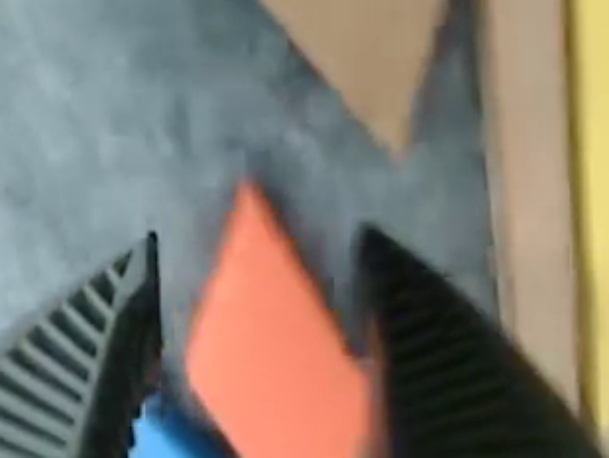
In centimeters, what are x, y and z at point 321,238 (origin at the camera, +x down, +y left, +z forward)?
(0.1, -0.2, 13.6)

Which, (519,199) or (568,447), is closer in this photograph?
(568,447)

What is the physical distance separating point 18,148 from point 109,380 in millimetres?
43

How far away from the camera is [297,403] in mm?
140

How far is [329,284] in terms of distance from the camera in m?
0.14

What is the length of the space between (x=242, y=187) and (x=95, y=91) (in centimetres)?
2.5

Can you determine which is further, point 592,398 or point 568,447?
point 592,398

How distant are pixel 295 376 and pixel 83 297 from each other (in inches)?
1.57

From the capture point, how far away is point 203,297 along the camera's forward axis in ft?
0.45

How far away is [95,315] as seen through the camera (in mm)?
108

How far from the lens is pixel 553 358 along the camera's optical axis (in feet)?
0.47

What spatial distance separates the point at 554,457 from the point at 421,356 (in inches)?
0.74

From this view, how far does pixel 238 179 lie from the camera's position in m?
0.13

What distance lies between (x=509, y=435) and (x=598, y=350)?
0.05m

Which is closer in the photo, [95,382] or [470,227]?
[95,382]

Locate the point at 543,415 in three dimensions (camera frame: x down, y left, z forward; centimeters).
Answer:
(1.8, -2.4, 9.4)

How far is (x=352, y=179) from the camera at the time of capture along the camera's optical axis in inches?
5.16

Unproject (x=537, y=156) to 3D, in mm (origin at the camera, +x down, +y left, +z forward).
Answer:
(-10, -31, 123)

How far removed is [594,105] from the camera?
11.8 centimetres

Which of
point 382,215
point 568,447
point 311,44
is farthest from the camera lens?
point 382,215

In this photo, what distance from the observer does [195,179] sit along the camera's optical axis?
0.13m

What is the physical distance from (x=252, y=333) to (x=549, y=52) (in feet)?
0.19

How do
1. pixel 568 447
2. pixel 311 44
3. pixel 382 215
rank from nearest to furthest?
pixel 568 447
pixel 311 44
pixel 382 215
